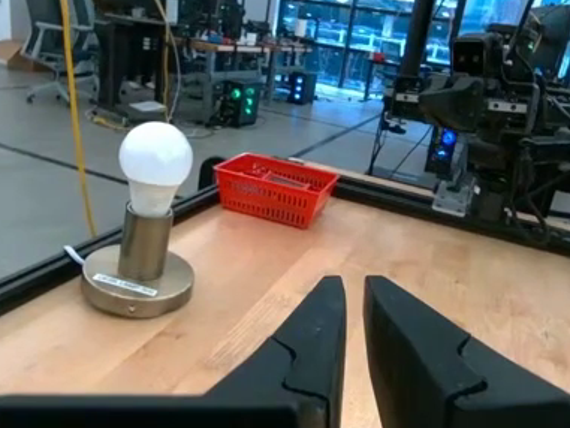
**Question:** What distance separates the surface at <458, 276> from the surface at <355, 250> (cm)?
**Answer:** Roughly 13 centimeters.

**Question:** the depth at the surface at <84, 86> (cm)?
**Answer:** I'd estimate 446 centimeters.

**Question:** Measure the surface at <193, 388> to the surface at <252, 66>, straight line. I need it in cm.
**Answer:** Straight line: 455 centimeters.

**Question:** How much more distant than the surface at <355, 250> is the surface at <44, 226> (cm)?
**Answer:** 161 centimeters farther.

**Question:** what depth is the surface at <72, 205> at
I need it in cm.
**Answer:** Somewhere near 247 centimeters.

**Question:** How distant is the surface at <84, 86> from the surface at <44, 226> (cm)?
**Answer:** Roughly 266 centimeters.

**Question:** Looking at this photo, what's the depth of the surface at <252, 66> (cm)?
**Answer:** Approximately 463 centimeters.

